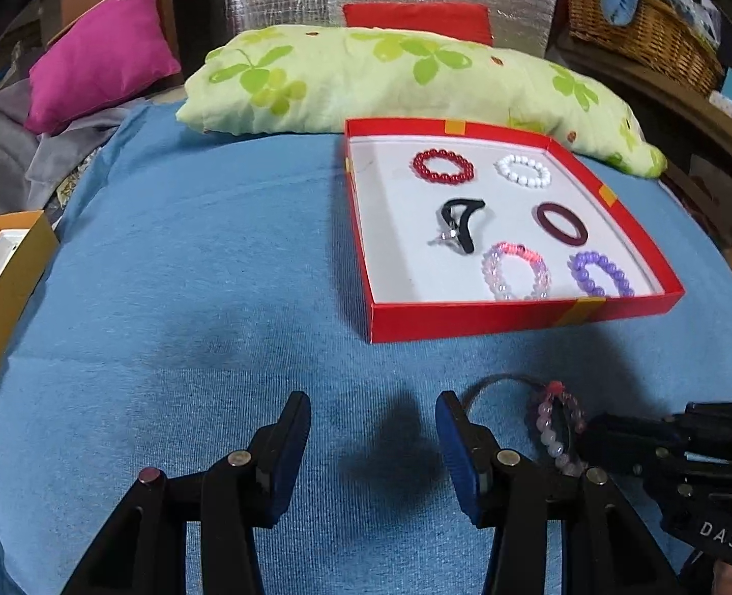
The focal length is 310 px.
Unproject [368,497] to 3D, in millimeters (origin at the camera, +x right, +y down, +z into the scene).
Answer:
(1, 86, 116)

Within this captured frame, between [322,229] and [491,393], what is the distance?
15.8 cm

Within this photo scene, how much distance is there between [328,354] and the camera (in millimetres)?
159

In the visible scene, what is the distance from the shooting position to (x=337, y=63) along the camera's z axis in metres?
0.292

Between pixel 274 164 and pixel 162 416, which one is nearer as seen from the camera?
pixel 162 416

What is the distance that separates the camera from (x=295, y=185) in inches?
10.47

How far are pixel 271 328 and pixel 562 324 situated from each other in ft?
0.572

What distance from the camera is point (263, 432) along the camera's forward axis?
8.9cm

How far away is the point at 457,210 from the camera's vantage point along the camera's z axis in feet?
0.763

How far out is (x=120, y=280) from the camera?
19.9cm

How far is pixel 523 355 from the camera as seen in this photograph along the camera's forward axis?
157 mm

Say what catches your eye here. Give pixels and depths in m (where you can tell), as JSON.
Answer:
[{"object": "pink bead bracelet", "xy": [557, 428]}, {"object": "wicker basket", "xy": [646, 31]}, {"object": "green leaf-print pillow", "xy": [397, 77], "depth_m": 0.300}, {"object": "red tray", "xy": [473, 318], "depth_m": 0.149}, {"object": "magenta cushion", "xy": [96, 56]}]

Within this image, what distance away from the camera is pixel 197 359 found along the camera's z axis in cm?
15.7

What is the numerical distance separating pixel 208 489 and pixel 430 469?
0.098 meters

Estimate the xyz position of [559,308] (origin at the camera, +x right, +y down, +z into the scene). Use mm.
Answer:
(106, 5, 148)

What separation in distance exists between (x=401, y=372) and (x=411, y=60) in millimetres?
353

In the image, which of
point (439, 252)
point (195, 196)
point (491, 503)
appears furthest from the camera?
point (195, 196)

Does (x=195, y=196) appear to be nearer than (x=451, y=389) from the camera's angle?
No
